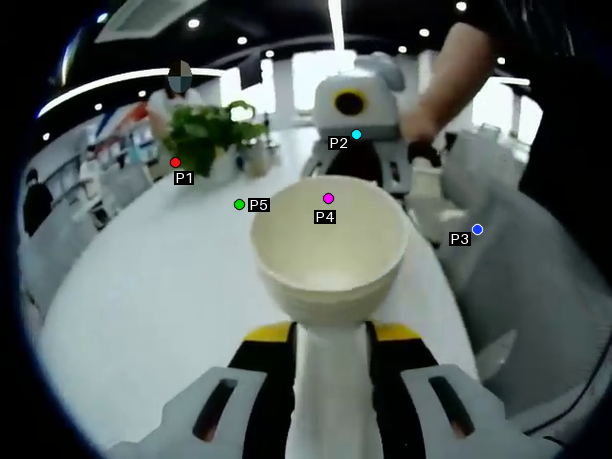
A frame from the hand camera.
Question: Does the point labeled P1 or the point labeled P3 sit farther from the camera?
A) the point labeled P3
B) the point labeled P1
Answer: B

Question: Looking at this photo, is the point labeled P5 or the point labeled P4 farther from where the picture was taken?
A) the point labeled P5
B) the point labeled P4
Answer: A

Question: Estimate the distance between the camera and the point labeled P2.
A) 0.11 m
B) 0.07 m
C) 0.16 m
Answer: C

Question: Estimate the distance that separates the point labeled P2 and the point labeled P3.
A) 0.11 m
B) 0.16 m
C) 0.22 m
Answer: C

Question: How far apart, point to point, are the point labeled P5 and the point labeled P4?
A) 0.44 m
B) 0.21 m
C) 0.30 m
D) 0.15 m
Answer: A

